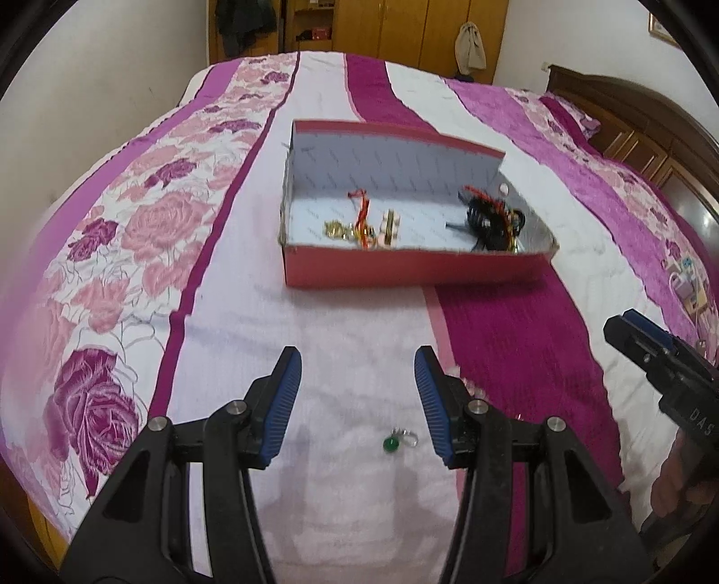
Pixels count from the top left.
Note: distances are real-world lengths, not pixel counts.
[request] I'm wondering how far the spot at <375, 48> is from the spot at <432, 201>.
[reply] Approx. 2452 mm
[request] I'm wondering how far the spot at <572, 184> is from the spot at <433, 67>.
[reply] Approx. 2258 mm
[request] I'm wondering how far the spot at <343, 272> is from the spot at <378, 77>.
[reply] Approx. 1089 mm
[request] Where along the depth axis is the spot at <343, 100>, counting from the camera?
[reply] Approx. 679 mm
[request] Which object, the spot at <375, 48> or the spot at <343, 272>, has more distance to the camera?
[reply] The spot at <375, 48>
